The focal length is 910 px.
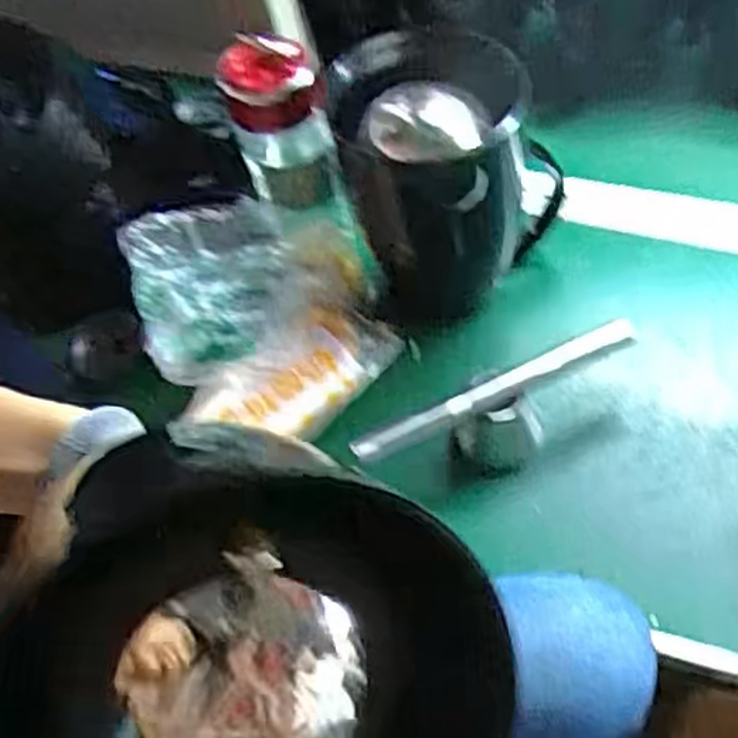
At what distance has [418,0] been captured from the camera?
0.893 meters

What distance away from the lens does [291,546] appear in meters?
0.237

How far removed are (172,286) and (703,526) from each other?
382mm

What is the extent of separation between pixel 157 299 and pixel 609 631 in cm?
34.9

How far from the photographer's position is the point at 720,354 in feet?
2.113

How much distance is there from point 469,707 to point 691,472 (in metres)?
0.407

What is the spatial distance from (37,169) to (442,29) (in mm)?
443

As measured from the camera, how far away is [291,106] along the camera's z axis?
65.5 cm

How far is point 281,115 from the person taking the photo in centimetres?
64.9

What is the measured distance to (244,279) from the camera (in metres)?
0.638

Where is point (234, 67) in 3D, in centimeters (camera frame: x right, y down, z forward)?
(-8.8, -20.4, 64.2)

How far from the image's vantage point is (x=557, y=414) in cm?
64.7

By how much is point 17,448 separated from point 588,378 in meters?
0.385

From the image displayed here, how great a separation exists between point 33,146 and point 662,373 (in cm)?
47.7

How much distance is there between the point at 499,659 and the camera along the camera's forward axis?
0.234 m

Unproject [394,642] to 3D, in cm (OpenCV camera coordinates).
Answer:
(0.7, 7.3, 23.9)

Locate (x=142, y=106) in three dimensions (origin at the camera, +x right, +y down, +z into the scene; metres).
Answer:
(-0.201, -0.237, 0.869)

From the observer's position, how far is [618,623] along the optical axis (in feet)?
1.509
